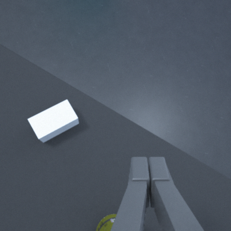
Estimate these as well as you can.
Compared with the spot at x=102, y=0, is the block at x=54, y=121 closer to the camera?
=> Yes
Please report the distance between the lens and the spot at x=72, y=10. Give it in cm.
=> 153.9 cm
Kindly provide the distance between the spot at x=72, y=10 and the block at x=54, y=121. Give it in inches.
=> 54.1 in
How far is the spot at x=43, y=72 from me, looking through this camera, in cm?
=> 41.6 cm
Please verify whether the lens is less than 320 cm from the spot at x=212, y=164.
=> Yes
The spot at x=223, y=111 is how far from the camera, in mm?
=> 1466 mm
